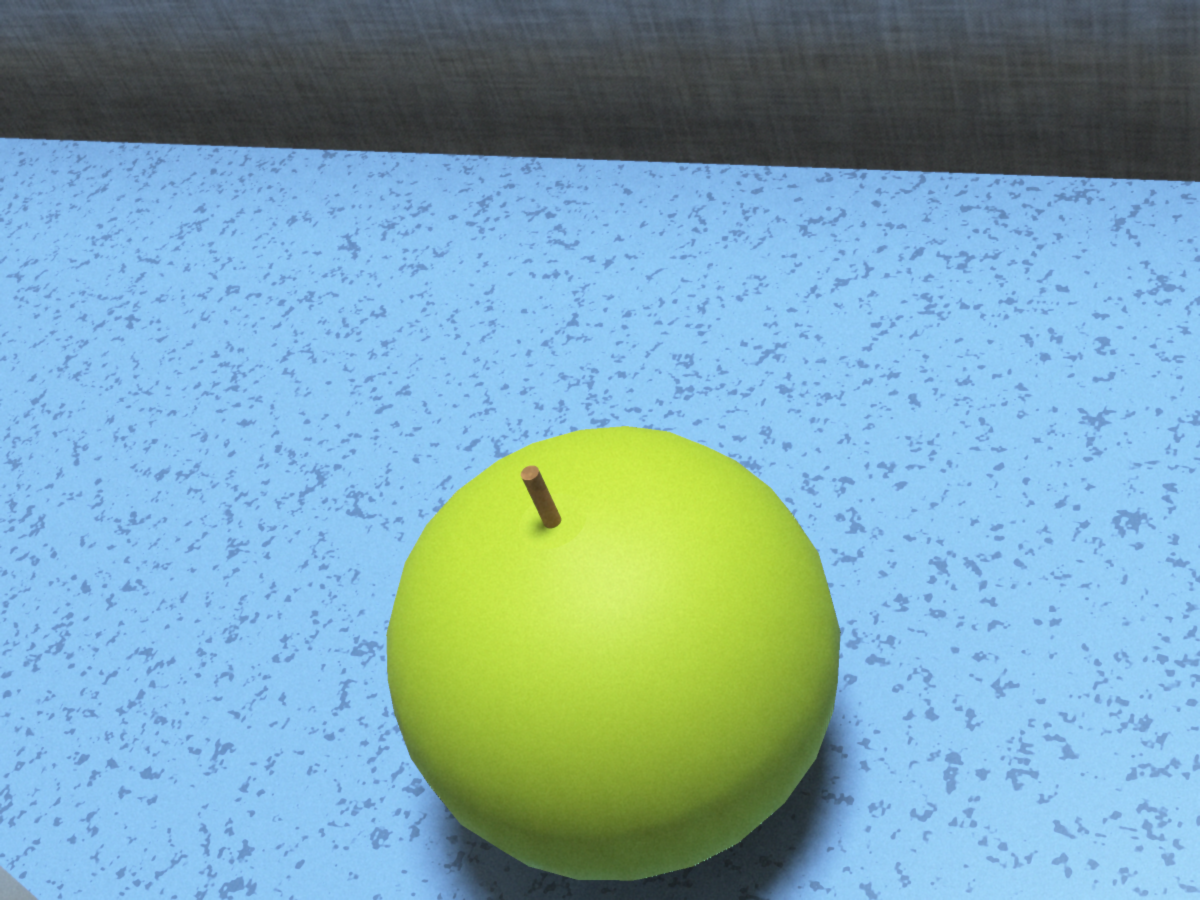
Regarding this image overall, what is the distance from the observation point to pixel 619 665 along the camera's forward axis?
0.213 metres

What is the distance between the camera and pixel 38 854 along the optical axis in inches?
11.36

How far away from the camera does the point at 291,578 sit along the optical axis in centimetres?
31.6

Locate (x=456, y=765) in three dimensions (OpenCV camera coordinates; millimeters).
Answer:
(-19, 42, 223)

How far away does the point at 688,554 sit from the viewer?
219mm

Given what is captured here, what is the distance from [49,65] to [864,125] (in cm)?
24.5

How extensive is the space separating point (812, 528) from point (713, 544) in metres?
0.072

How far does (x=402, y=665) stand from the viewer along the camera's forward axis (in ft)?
0.754

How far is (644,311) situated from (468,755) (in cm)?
13.8

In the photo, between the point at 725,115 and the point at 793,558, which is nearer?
the point at 793,558

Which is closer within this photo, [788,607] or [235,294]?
[788,607]

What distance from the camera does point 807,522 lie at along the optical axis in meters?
0.290

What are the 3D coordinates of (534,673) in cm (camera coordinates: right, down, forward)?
(-0.8, 2.9, 21.4)

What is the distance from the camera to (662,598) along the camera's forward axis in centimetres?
21.5

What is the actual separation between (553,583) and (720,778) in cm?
3.4

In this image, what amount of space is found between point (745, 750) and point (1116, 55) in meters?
0.198

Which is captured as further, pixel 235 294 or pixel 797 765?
pixel 235 294

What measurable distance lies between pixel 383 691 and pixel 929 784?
97 millimetres

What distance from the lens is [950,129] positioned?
378mm

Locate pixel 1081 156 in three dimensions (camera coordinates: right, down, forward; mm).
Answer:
(107, -65, 371)

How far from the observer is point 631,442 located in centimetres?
23.5
